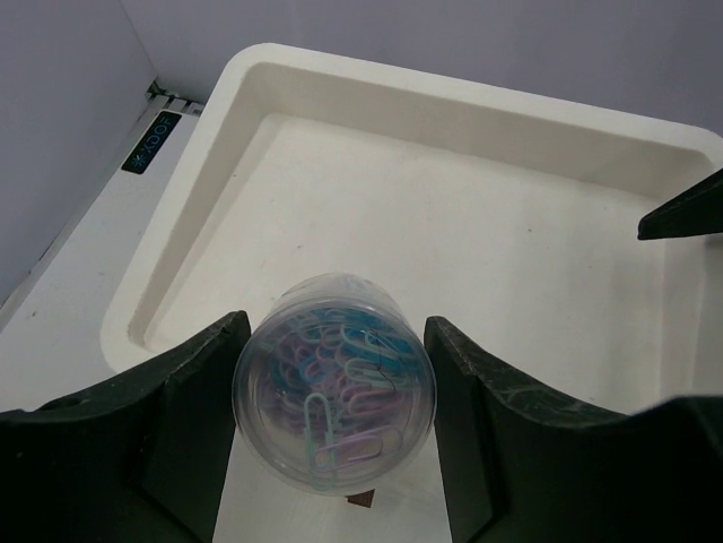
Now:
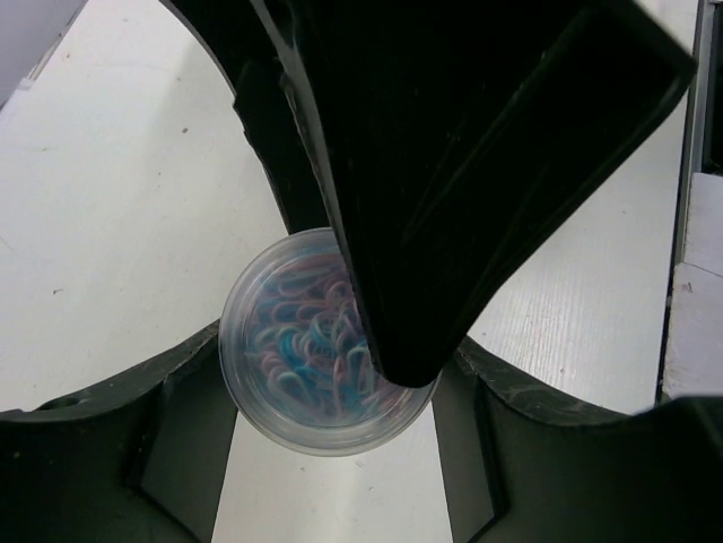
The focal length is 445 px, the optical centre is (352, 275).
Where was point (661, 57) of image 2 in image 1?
moved
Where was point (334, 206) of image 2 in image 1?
moved
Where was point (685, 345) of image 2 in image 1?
out of view
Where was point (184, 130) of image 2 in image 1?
hidden
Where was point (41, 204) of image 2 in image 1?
out of view
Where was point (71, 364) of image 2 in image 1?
out of view
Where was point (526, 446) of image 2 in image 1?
on the gripper
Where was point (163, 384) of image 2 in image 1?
on the gripper
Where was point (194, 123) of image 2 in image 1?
hidden
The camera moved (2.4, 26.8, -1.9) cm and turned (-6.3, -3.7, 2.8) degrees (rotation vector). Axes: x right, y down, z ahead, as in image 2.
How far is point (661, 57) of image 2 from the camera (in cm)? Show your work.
Same point in image 1: it moved, so can't triangulate
Depth ~ 6.9 cm
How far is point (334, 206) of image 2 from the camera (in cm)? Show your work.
Same point in image 1: it moved, so can't triangulate
Depth ~ 8.3 cm
